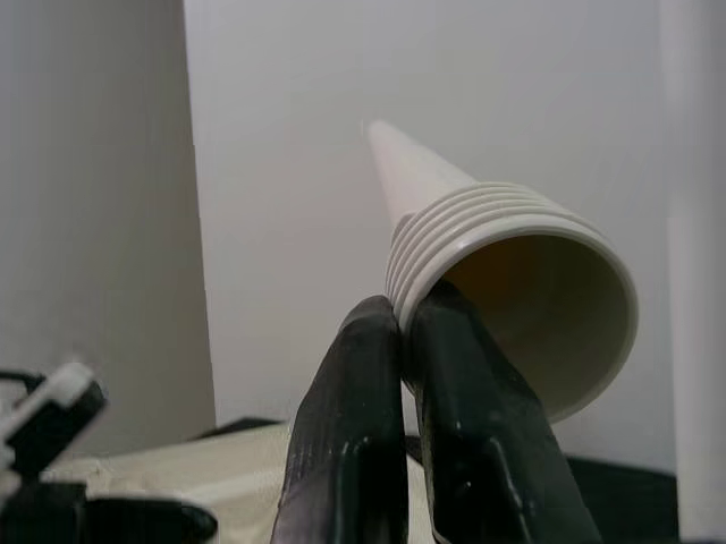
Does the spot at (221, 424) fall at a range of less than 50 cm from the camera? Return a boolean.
false
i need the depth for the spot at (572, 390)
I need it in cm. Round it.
10 cm
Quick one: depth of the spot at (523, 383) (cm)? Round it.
7 cm
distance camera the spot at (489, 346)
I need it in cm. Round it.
7 cm
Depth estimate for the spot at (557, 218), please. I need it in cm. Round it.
8 cm
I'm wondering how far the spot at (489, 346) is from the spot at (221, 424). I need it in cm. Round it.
77 cm
